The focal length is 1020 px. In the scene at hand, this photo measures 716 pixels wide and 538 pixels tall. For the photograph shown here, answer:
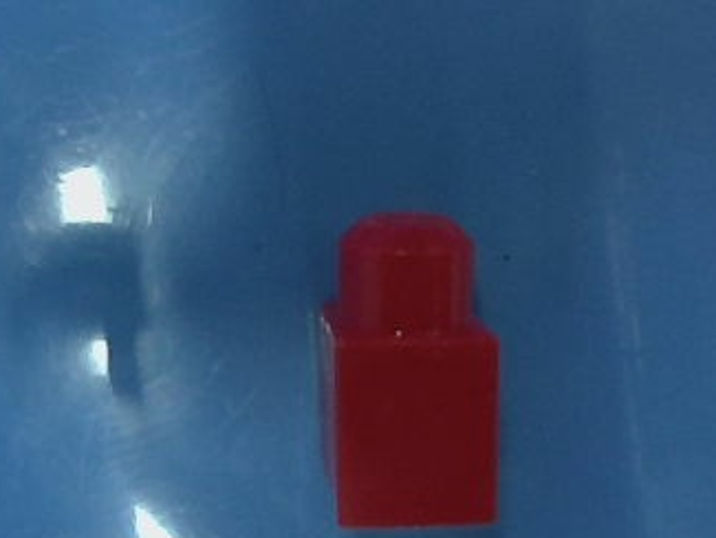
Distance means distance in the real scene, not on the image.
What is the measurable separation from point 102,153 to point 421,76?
68mm

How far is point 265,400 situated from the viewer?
0.736 ft

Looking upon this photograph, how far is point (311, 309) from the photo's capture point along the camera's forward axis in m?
0.222

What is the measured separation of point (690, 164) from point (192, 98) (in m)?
0.107

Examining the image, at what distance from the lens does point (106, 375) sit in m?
0.218

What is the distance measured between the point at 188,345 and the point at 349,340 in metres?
0.044

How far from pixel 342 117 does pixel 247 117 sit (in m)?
0.020

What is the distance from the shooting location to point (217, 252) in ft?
0.709

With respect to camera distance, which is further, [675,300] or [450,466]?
[675,300]

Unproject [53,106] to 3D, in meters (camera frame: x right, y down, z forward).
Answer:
(-0.062, -0.033, 0.205)

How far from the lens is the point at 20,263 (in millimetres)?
210

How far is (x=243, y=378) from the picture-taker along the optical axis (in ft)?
0.731

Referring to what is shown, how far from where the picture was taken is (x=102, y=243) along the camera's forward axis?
0.695ft

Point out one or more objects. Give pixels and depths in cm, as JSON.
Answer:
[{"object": "small red block", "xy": [413, 382], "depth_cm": 19.4}]

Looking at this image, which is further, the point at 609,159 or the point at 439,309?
the point at 609,159

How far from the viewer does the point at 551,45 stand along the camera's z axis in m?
0.217

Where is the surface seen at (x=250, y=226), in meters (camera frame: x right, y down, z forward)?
(-0.023, -0.009, 0.216)
